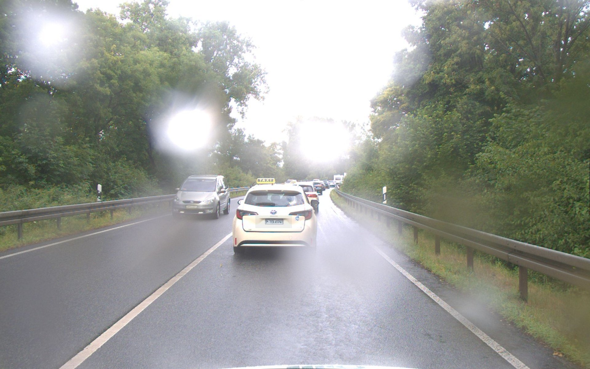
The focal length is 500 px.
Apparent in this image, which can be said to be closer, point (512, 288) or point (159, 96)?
point (512, 288)

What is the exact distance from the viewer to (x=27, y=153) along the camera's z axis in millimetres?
19507

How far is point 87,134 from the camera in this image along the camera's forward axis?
25.5 meters

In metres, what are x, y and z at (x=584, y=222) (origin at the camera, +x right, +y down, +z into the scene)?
(4.81, 0.67, 8.38)

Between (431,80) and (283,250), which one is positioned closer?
(283,250)

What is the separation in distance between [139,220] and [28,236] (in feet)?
18.2

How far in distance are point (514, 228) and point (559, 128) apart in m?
2.18

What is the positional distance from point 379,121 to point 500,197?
735 inches

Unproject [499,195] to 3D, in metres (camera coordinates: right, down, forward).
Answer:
(4.32, 0.29, 10.73)

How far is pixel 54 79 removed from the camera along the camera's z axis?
2092 centimetres

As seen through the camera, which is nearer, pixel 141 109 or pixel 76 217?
pixel 76 217

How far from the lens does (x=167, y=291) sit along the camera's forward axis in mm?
6780

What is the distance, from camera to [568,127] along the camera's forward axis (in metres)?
11.8

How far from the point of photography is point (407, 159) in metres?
19.3

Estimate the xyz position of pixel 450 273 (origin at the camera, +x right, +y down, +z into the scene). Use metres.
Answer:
(2.40, 1.39, 7.88)

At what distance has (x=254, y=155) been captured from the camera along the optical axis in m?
79.4

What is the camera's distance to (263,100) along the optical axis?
71922 mm

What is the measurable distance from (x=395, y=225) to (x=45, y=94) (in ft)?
48.0

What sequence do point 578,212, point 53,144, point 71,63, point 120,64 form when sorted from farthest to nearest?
point 120,64 > point 71,63 > point 53,144 > point 578,212

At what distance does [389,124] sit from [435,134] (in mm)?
11236

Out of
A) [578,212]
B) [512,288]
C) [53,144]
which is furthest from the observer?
[53,144]

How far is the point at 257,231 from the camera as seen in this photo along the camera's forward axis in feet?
31.0

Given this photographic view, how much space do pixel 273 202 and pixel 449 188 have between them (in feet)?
21.7
